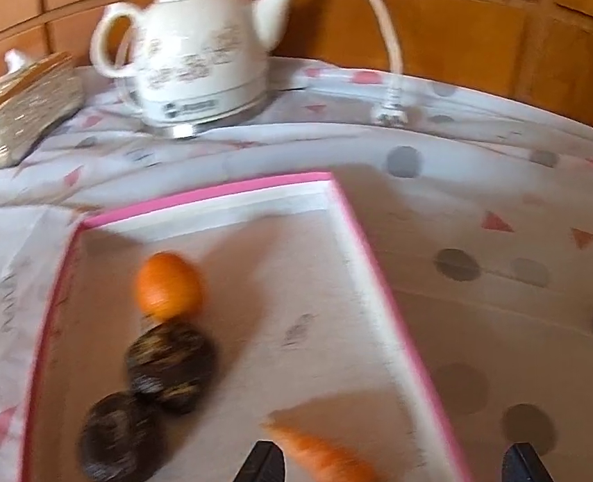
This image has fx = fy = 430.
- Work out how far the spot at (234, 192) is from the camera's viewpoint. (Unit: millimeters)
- I'd say 296 mm.
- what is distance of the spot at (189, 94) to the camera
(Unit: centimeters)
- 41.2 cm or so.
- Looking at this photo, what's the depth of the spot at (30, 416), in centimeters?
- The spot at (30, 416) sits about 16.7 cm away.
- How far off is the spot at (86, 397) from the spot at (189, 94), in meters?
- Somewhere around 0.310 m.
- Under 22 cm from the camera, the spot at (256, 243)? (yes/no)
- No.
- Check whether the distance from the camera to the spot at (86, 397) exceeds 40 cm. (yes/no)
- No.
